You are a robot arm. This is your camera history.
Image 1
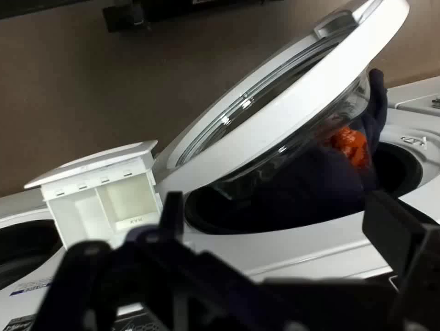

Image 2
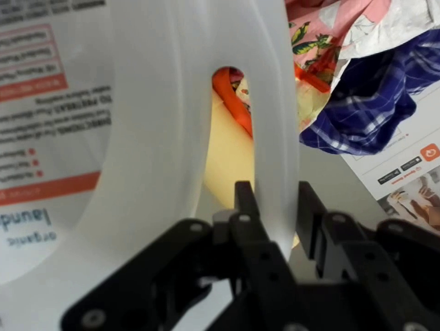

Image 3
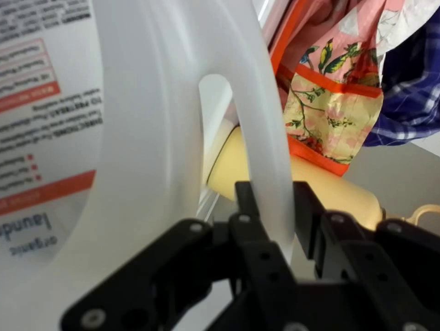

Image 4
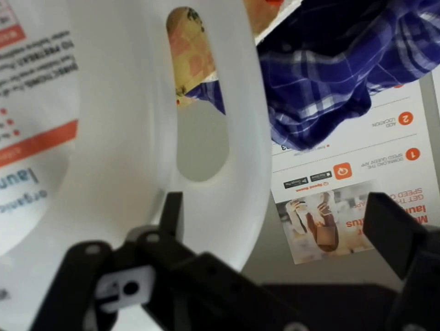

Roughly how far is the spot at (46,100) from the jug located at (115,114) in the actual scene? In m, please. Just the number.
0.028
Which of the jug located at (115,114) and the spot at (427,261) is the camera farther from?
jug located at (115,114)
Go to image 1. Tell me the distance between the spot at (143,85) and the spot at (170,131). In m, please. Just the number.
0.124
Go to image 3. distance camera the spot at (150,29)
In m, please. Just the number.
0.139
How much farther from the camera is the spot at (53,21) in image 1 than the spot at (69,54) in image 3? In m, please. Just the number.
0.577
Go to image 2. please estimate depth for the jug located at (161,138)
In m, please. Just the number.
0.147
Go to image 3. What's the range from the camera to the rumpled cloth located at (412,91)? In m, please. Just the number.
0.386
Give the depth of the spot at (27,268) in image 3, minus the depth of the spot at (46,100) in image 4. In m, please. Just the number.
0.025
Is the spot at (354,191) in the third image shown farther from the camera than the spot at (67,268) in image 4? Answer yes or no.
Yes
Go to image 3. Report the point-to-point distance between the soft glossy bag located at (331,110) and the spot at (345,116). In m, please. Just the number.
0.016
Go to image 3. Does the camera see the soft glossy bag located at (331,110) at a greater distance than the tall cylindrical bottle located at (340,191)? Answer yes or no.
No
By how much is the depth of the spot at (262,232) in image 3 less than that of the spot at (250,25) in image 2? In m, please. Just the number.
0.025
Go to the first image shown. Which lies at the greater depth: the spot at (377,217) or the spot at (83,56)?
spot at (83,56)
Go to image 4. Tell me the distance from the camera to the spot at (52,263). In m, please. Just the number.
0.152
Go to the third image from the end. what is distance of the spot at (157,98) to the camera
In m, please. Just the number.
0.143
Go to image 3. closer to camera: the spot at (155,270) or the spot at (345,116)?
spot at (155,270)
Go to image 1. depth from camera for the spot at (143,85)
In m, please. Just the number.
0.769
